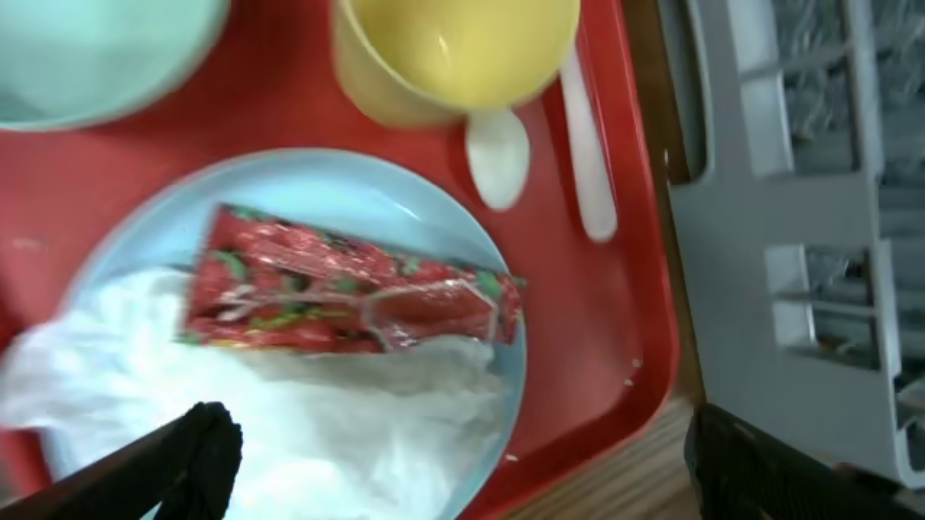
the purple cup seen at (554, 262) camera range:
Purple cup not found.
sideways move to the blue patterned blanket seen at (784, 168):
No blue patterned blanket in view.
yellow cup pixel:
(450, 52)
white napkin visible:
True.
